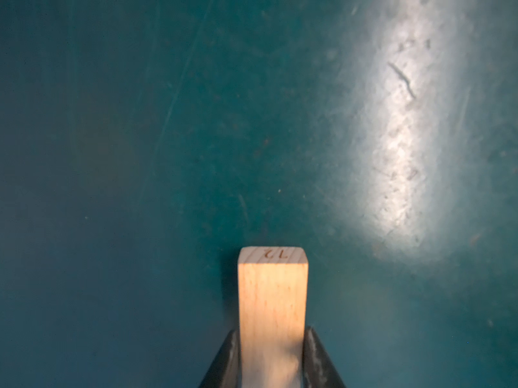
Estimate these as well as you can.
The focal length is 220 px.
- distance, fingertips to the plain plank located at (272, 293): 0.030 m
